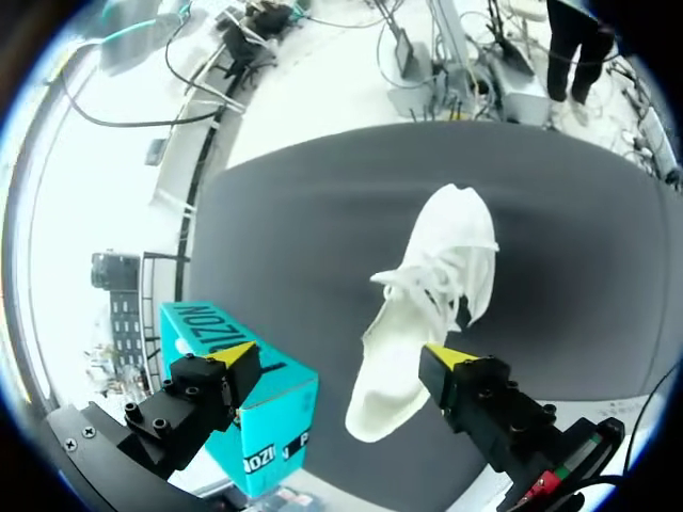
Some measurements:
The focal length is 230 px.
Question: How far away from the viewer does the white shoe located at 437,272 sit?
Answer: About 175 mm

Question: Taking depth into account, what's the distance between the white shoe located at 437,272 and the spot at 177,222?
Answer: About 3102 mm

Question: Which is at a greater distance from the camera, the teal shoebox located at 250,412 or the spot at 344,302?
Answer: The spot at 344,302

Question: I'm trying to figure out if the spot at 291,401 or the spot at 177,222 is closer to the camera. Which?
Answer: The spot at 291,401

Question: Tell me the distance between the camera and the spot at 206,351.
Answer: About 301 mm

